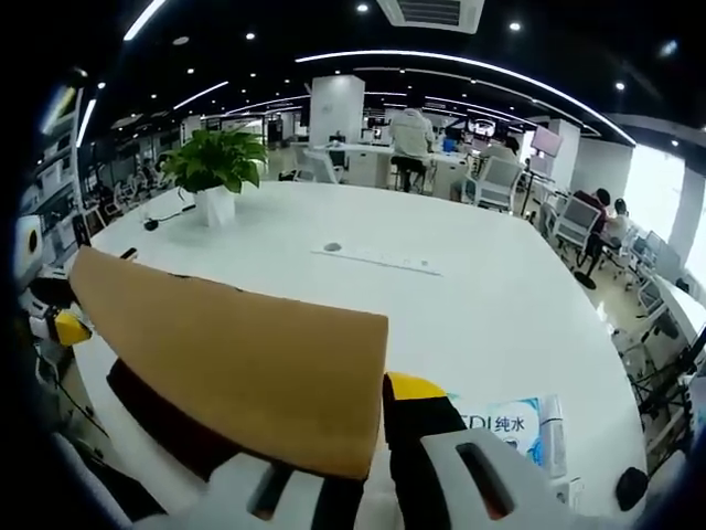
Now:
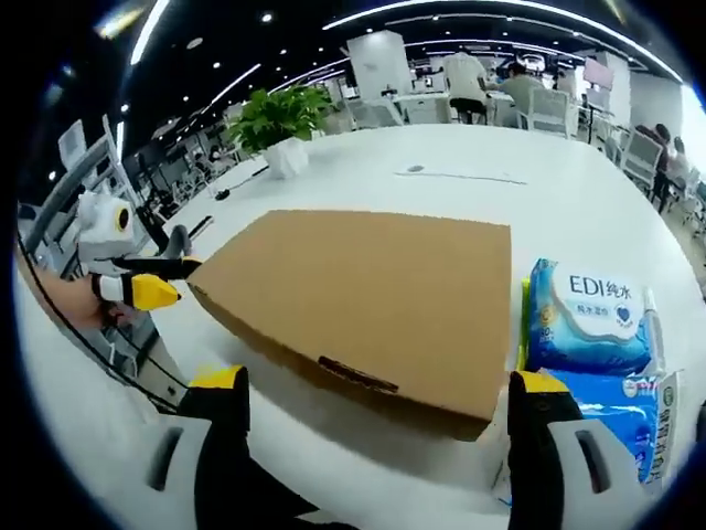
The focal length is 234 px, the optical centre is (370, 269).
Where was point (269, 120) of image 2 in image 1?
[203, 165]
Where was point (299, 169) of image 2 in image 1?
[224, 220]
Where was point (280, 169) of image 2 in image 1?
[207, 215]
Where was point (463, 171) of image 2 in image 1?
[381, 257]
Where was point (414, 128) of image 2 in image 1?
[345, 191]
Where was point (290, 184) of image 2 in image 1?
[210, 239]
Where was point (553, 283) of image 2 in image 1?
hidden
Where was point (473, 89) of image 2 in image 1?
[417, 149]
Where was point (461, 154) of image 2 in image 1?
[385, 232]
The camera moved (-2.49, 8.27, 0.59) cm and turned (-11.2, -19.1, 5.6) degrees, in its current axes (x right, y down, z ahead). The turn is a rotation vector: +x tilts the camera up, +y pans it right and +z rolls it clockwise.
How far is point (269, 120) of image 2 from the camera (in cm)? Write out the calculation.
In image 1: (203, 165)
Lens distortion: too large to triangulate
Estimated depth ≈ 54.5 cm
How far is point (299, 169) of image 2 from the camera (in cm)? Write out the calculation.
In image 1: (224, 220)
Lens distortion: too large to triangulate
Estimated depth ≈ 71.6 cm
